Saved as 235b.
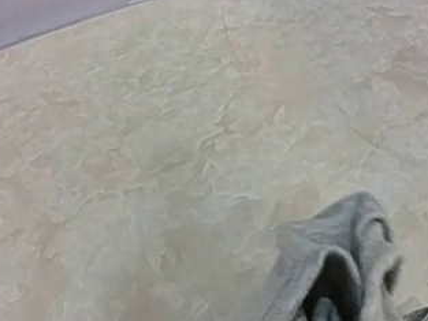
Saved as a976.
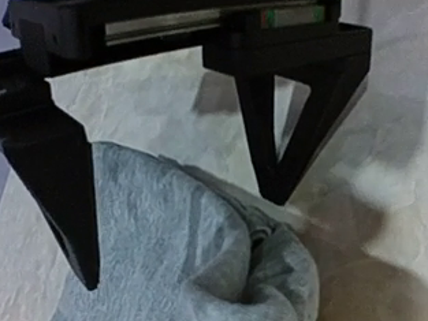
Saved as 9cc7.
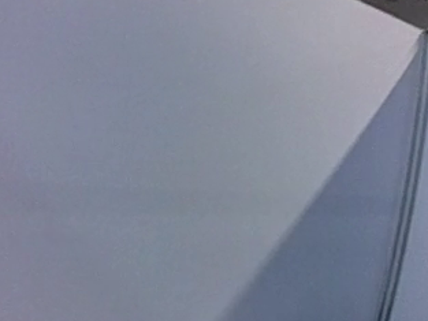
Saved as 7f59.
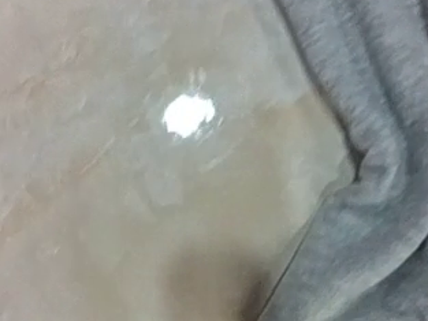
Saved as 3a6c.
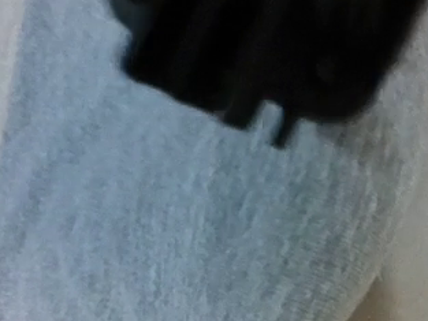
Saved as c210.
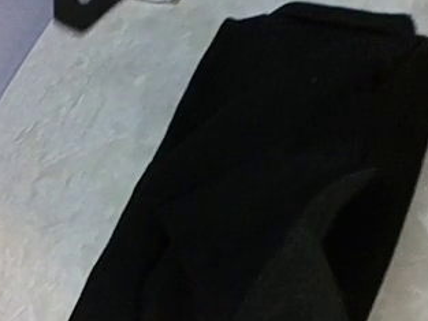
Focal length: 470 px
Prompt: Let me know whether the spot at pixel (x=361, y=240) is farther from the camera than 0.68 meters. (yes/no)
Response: No

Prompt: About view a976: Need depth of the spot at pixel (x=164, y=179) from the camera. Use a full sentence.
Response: Looking through the camera, the spot at pixel (x=164, y=179) is about 0.227 meters away.

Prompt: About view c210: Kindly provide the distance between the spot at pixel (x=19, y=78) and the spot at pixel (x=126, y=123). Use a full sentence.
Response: The spot at pixel (x=126, y=123) lies at a distance from the spot at pixel (x=19, y=78) of about 0.275 meters.

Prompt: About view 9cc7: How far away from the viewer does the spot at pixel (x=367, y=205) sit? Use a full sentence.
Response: The camera is separated from the spot at pixel (x=367, y=205) by 1.025 meters.

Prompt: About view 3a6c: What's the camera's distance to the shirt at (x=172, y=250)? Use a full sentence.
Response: Seen from the camera, the shirt at (x=172, y=250) lies at a depth of 0.157 meters.

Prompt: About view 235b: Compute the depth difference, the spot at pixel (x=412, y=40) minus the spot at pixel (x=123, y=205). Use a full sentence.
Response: With the spot at pixel (x=123, y=205) set to zero depth, the spot at pixel (x=412, y=40) sits at 0.065 meters.

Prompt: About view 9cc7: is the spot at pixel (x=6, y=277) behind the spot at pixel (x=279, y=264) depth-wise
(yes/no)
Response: No

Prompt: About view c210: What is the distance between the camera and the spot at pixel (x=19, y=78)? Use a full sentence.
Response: The spot at pixel (x=19, y=78) sits 0.704 meters from the camera.

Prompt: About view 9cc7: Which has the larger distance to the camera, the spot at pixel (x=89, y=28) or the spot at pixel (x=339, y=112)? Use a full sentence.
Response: For the spot at pixel (x=89, y=28) versus the spot at pixel (x=339, y=112), the deeper object is the spot at pixel (x=339, y=112).

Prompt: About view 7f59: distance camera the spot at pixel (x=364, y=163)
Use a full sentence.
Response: From where the picture was taken, the spot at pixel (x=364, y=163) is about 0.174 meters away.

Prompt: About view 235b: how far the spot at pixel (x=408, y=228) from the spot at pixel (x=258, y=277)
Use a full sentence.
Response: Measured in 3D, the distance from the spot at pixel (x=408, y=228) to the spot at pixel (x=258, y=277) is 0.115 meters.

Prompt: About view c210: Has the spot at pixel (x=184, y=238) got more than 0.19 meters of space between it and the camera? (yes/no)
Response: Yes

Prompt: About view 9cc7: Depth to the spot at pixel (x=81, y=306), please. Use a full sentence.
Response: The range from the camera to the spot at pixel (x=81, y=306) is 0.723 meters.

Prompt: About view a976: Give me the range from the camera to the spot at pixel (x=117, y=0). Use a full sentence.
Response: The camera sees the spot at pixel (x=117, y=0) at a depth of 0.105 meters.

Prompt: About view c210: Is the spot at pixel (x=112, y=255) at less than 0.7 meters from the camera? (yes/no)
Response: Yes

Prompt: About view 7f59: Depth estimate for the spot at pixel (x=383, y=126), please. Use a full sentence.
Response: The depth of the spot at pixel (x=383, y=126) is 0.176 meters.

